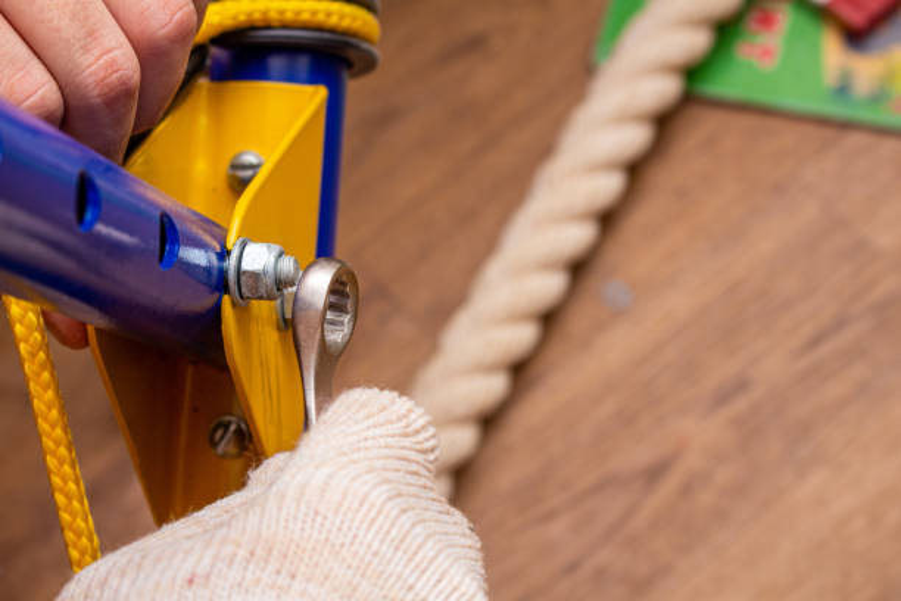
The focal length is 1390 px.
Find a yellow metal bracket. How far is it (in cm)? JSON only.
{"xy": [251, 332], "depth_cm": 35.9}
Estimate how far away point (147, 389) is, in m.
0.373
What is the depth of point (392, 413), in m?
0.332
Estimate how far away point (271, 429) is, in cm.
36.9
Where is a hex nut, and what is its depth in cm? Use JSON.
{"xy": [259, 271], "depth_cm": 34.4}
